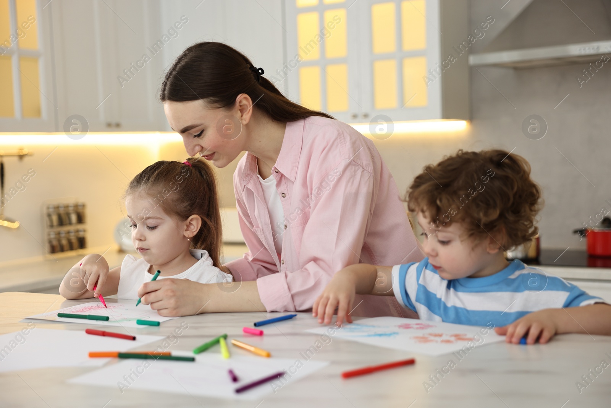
Operator: Sanity check: how long is the marker at (131, 352) really (meters)? Leave out the unit.
Robot: 0.12
Operator: Sanity check: how long is the green marker at (155, 356) really (meters)? Leave out the unit.
Robot: 0.11
